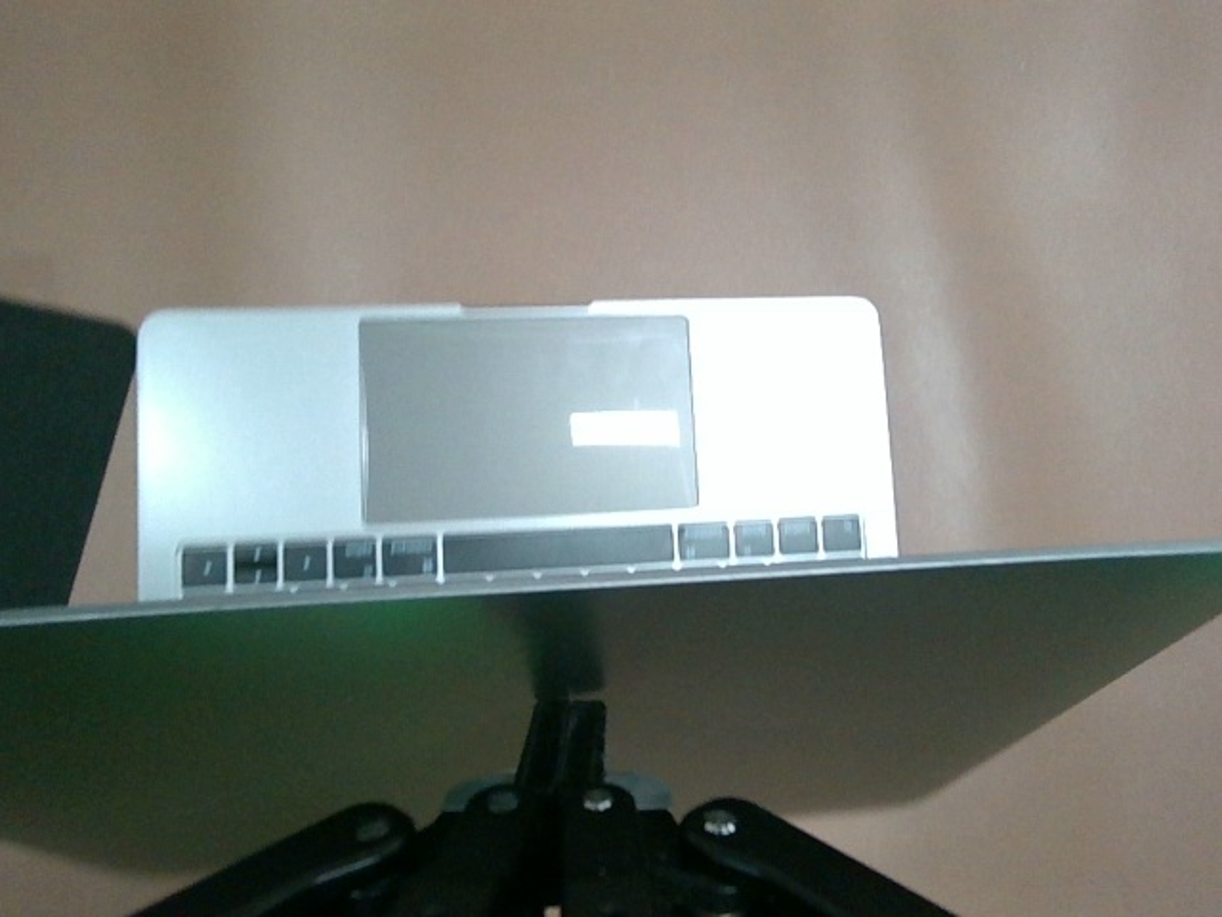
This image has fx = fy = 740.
Say how far the trackpad located at x=526, y=421 is from the lid located at x=575, y=650. (Unit: centimeters)
16.8
Tell me the width of the trackpad in the real world. (Unit: centimeters)
8.2
I'm curious how long the trackpad is. (Unit: centimeters)
13.3
